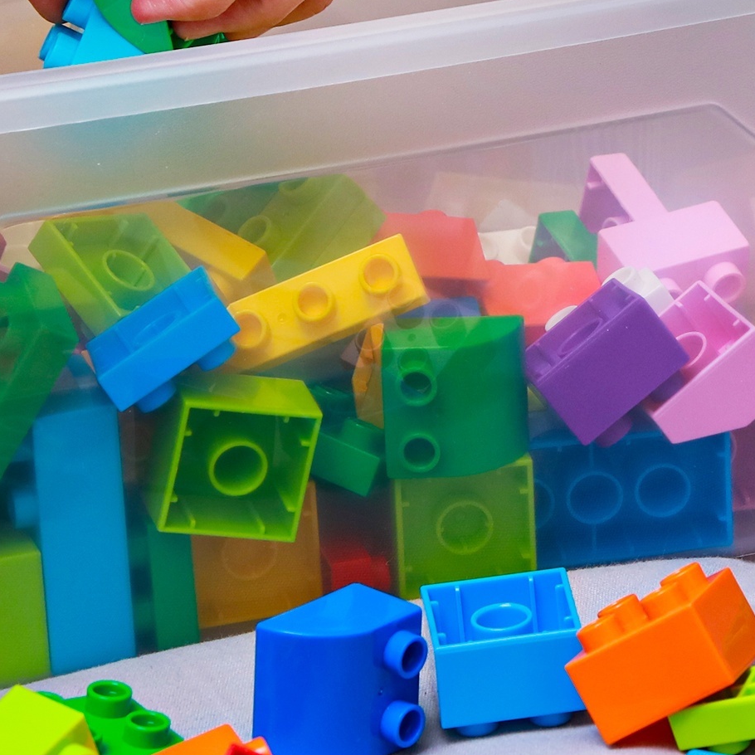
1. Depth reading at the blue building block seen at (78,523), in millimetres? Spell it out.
seven hundred twelve millimetres
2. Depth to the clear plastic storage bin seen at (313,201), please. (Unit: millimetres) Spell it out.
seven hundred eighteen millimetres
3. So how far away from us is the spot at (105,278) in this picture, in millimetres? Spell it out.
six hundred ninety-eight millimetres
